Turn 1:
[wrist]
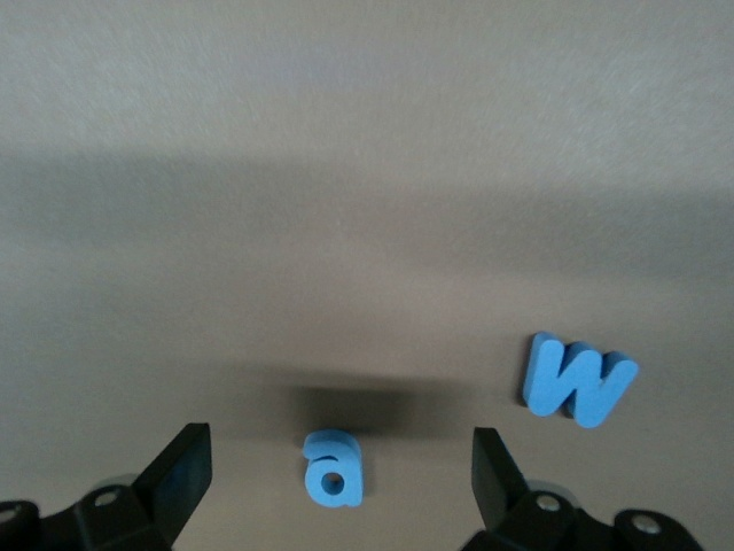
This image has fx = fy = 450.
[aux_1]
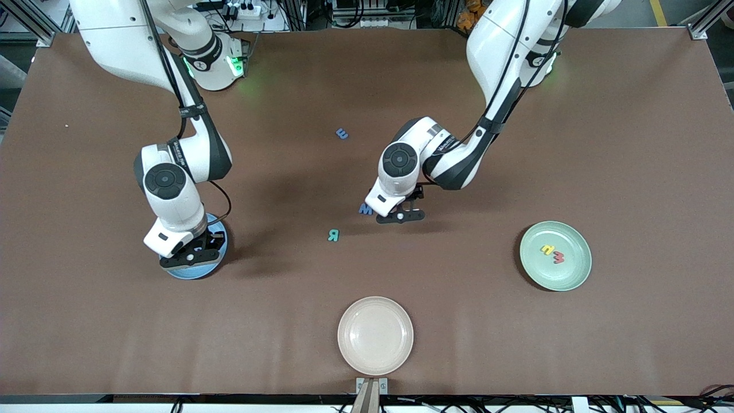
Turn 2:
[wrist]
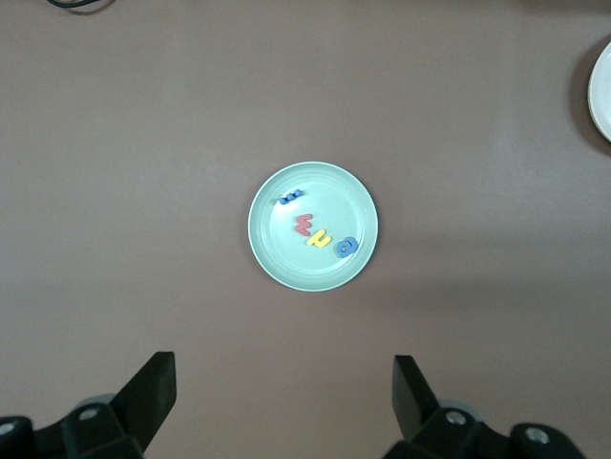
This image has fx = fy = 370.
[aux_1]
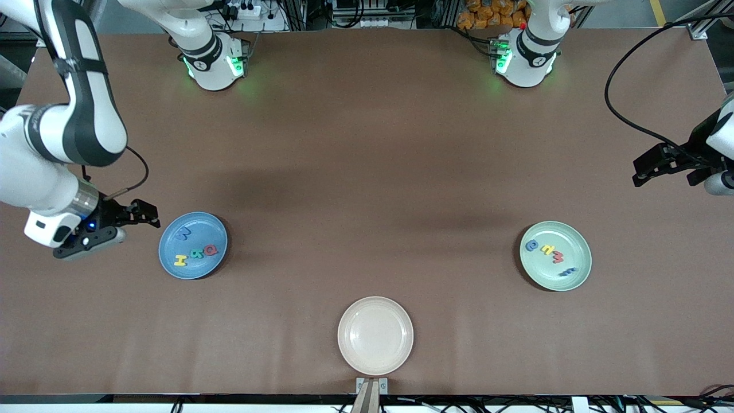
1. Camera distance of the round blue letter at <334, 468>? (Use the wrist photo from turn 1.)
0.183 meters, roughly.
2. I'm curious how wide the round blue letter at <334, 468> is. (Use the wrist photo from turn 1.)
roughly 0.023 meters
